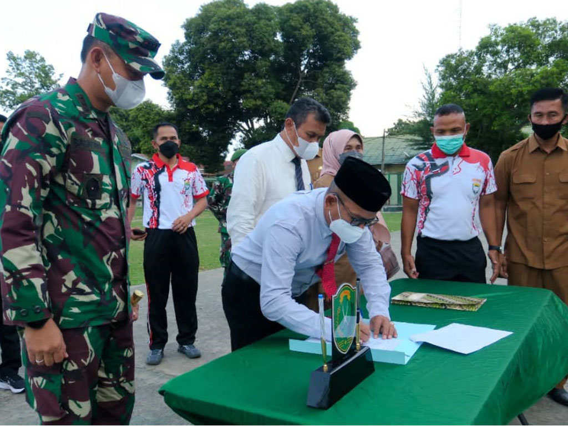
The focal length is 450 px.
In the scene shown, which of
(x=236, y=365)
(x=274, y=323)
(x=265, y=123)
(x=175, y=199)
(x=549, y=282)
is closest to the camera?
(x=236, y=365)

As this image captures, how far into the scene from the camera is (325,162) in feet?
11.1

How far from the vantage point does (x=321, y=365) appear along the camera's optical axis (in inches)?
60.9

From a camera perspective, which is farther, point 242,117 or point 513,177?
point 242,117

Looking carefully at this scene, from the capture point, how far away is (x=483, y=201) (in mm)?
3283

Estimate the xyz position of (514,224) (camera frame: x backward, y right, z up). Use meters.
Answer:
(-3.24, 1.67, -0.08)

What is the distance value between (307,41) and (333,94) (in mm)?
2866

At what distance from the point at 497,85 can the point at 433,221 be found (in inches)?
855

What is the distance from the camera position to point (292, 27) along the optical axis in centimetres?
2164

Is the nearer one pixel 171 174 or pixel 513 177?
pixel 513 177

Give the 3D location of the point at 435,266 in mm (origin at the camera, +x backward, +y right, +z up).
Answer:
(-3160, 1066, -378)

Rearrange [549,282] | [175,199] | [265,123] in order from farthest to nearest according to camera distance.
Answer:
[265,123] → [175,199] → [549,282]

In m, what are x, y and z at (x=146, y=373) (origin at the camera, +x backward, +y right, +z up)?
(-3.42, -1.05, -1.22)

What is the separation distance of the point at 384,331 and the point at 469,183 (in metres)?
1.69

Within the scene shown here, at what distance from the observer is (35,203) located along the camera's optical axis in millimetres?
1445

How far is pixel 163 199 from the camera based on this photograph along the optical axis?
3.81m

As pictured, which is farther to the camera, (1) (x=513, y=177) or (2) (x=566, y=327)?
(1) (x=513, y=177)

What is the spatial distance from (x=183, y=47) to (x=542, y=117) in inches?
870

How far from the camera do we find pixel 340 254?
233 centimetres

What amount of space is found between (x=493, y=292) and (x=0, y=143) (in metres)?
3.08

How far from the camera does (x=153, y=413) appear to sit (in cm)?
278

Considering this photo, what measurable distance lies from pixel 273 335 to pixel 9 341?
7.15 ft

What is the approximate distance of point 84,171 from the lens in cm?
161
